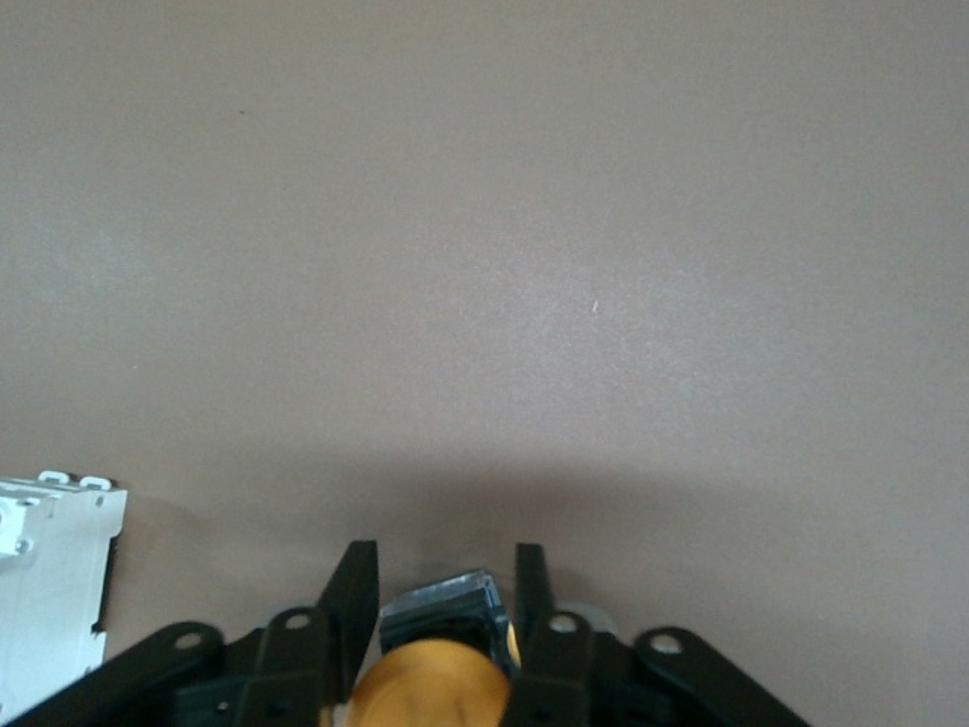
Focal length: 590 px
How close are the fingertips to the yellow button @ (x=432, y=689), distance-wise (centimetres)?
3.8 cm, roughly.

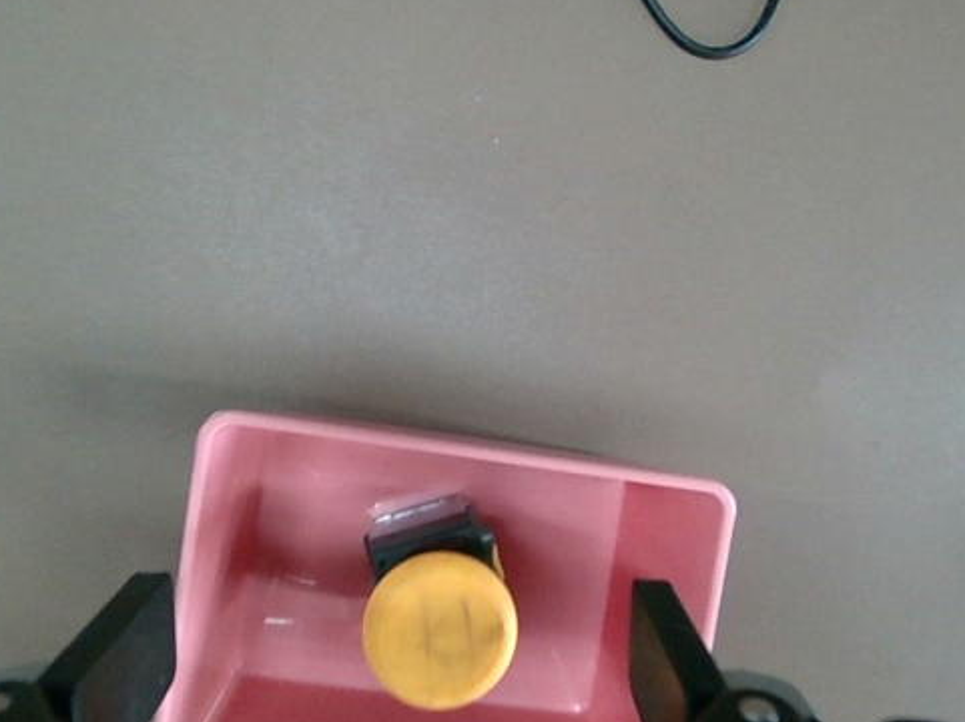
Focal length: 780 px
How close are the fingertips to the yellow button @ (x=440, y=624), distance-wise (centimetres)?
3.4 cm, roughly.

